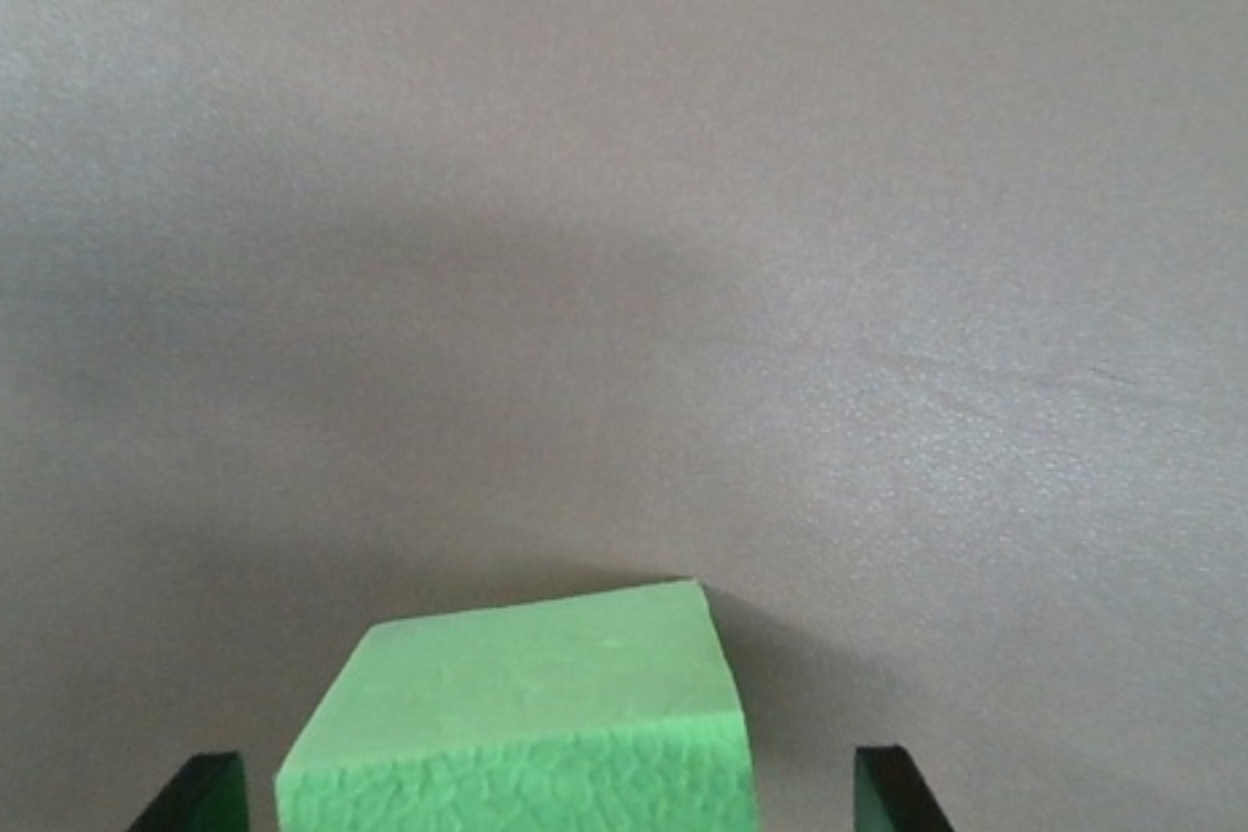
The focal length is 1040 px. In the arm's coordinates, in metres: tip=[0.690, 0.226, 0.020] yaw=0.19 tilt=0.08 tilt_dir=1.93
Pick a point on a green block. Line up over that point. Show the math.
Green block: at (524, 828)
Spot straight below the gripper: (554, 763)
Error right in the image: about -0.002 m
Error up in the image: about 0.006 m, after correcting for the viewing angle (in raw pixels, the point is below the landing spot)
Image right, in the arm's axes = (cos(yaw), sin(yaw)) = (cos(0.19), sin(0.19)) = (0.982, 0.189)
Image up, in the arm's axes = (-sin(yaw), cos(yaw)) = (-0.189, 0.982)
Move = error right * image right + error up * image up = -0.002 * (0.982, 0.189) + 0.006 * (-0.189, 0.982) = (-0.003, 0.006) m
New position = tip + move = (0.690, 0.226) + (-0.003, 0.006) = (0.687, 0.232) m
Length of the move = sqrt((-0.003)^2 + 0.006^2) = 0.007 m
Already lined up (within 0.02 m)? 0.007 < 0.02, so yes
